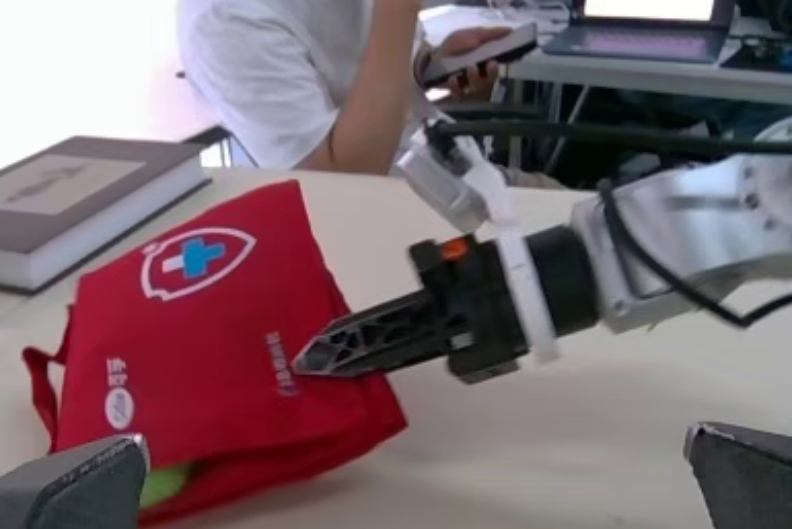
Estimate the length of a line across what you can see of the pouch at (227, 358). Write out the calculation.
Actual size ~ 14.7 cm
Edges: (50, 441), (345, 304)
Size in pixels = sqrt((345 - 50)**2 + (441 - 304)**2) = 325 px
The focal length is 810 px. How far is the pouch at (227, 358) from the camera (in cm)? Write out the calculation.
Depth = focal length * actual size / size in pixels = 810 * 14.7 / 325 = 36.6 cm
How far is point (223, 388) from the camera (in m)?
0.36
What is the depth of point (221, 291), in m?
0.39
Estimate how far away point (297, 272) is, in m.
0.39
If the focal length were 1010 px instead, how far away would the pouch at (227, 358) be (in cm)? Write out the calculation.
Depth = focal length * actual size / size in pixels = 1010 * 14.7 / 325 = 45.7 cm
